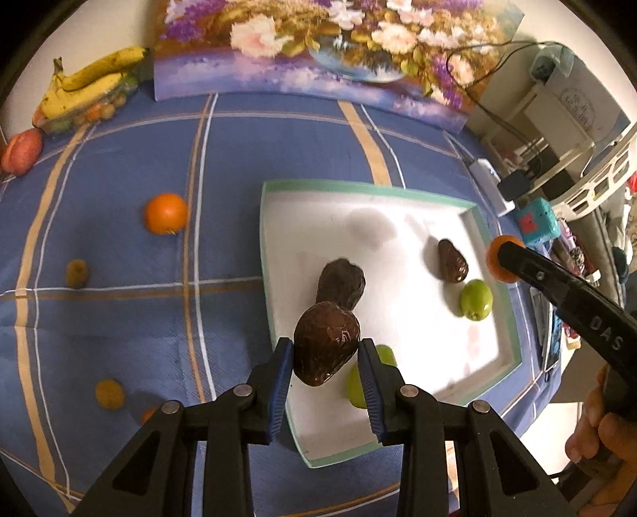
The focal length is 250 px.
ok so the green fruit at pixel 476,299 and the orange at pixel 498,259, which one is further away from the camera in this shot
The green fruit is more distant.
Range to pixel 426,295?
It's about 24.1 cm away.
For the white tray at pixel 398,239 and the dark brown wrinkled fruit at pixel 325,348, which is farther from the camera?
Looks like the white tray.
